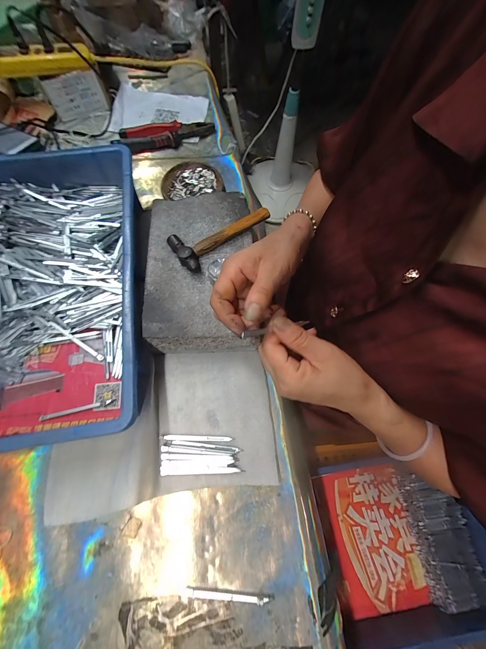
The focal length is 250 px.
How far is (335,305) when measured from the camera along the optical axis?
0.928 ft

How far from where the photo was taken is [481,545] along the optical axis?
49.0 centimetres

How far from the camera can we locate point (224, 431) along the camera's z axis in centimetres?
32.7

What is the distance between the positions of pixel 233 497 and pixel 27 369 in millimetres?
327

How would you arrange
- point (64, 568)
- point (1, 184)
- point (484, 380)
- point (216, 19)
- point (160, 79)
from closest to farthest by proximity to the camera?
point (484, 380) → point (64, 568) → point (1, 184) → point (160, 79) → point (216, 19)

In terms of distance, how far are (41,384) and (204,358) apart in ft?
0.74

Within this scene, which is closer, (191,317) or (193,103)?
(191,317)

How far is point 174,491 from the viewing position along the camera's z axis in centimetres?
30.0

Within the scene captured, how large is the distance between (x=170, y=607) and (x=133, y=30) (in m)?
1.08

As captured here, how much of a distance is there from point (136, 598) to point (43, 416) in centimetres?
23.4

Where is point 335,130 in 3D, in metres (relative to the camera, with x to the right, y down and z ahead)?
(0.118, -0.248, 0.321)

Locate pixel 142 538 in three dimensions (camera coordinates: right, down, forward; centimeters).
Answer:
(-11.7, 24.9, 28.3)

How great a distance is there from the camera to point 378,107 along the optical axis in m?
0.24

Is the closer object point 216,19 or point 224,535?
point 224,535

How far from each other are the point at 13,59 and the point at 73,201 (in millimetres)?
304

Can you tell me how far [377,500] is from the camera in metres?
0.54

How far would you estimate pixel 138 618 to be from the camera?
0.844 feet

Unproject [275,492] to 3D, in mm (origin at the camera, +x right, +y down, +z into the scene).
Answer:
(40, 208, 305)

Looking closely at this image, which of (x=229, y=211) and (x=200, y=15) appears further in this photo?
(x=200, y=15)

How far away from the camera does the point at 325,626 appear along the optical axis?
0.26 meters

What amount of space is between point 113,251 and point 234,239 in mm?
194

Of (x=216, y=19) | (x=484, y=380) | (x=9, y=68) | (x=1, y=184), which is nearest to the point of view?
(x=484, y=380)

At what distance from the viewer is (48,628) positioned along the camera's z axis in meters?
0.25
